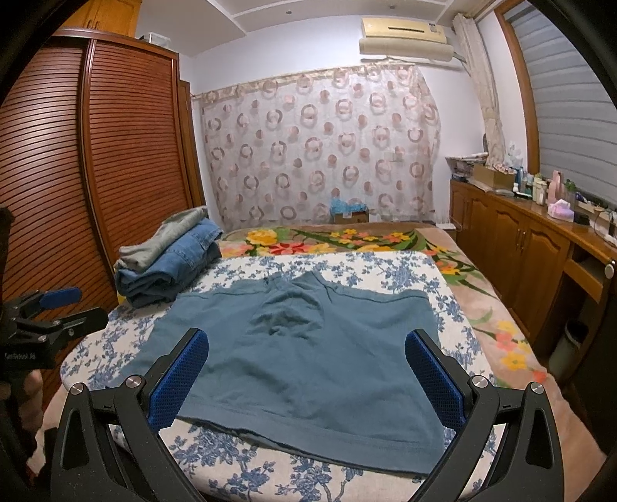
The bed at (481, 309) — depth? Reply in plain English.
Estimated at 0.54 meters.
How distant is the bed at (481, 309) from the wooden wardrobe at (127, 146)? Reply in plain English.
The distance is about 1.50 meters.
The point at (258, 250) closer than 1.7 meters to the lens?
yes
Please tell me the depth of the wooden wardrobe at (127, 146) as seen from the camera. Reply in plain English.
Maybe 0.83 meters.
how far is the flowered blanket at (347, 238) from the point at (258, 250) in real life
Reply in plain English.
Looks like 0.44 meters.
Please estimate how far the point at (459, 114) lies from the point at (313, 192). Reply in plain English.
Approximately 1.55 meters.
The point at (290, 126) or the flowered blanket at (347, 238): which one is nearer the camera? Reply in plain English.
The closer one is the flowered blanket at (347, 238).
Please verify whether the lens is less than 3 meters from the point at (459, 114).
yes
